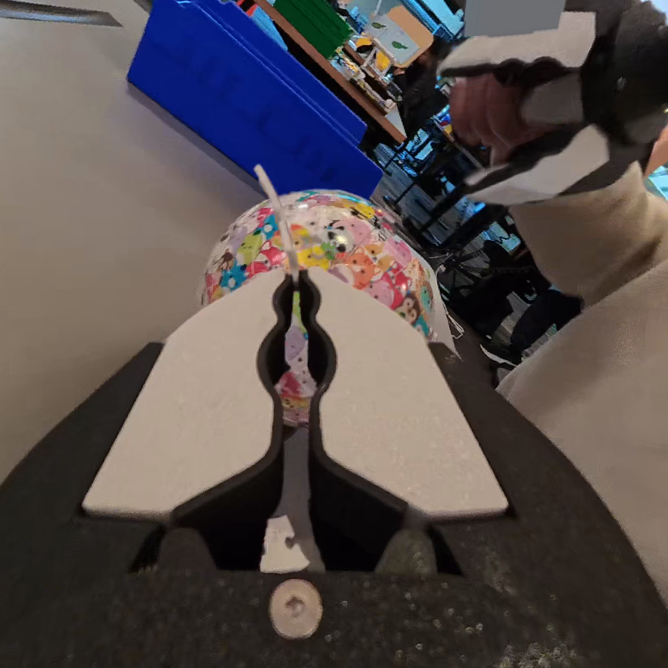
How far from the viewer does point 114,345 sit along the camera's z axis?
8.63 inches

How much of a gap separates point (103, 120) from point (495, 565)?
16.20 inches

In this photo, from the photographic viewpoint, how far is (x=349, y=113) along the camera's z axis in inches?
24.60

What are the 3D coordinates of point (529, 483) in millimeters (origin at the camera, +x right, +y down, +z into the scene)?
(29, 22, 71)

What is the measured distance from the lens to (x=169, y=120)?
0.428 metres

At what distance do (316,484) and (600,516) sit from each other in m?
0.042

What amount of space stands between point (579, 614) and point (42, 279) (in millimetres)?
243

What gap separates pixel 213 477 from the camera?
0.222ft

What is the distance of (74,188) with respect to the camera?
267 millimetres

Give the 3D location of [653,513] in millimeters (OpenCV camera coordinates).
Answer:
(180, 100, 272)

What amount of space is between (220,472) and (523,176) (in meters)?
0.223

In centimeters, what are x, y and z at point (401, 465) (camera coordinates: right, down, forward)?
(1.0, 2.0, 7.2)

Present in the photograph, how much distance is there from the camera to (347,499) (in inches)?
2.80

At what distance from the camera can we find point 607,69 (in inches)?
9.38

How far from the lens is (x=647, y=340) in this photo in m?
0.335

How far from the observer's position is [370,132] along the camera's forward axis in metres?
1.818
